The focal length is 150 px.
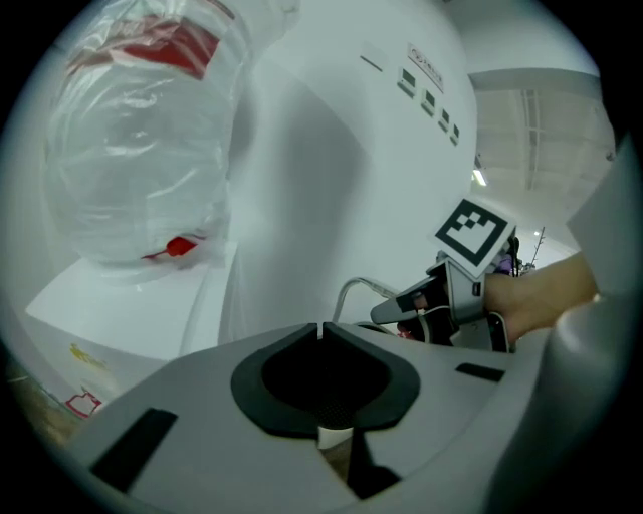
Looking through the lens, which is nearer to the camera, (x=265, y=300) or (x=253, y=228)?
(x=253, y=228)

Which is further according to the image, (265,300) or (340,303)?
(340,303)

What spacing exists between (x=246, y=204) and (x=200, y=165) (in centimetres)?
17.5

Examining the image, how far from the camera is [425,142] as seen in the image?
39.3 centimetres

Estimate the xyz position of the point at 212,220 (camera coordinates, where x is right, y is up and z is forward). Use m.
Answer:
(-0.137, 0.043, 0.165)

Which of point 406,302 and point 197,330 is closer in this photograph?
point 197,330

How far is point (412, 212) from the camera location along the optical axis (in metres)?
0.485

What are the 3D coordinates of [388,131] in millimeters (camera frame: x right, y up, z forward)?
(187, 345, 332)

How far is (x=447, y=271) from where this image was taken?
11.4 centimetres

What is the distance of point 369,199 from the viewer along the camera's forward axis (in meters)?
0.394

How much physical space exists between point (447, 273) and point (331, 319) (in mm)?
474

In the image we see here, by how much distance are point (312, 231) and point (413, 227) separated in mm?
400

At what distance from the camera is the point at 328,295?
1.544ft

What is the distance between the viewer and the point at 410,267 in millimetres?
610

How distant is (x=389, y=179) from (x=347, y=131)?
18.3cm

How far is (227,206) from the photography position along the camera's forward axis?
0.273 metres

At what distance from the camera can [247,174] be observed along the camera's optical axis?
26.4cm

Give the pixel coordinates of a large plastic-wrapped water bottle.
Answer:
(140, 151)
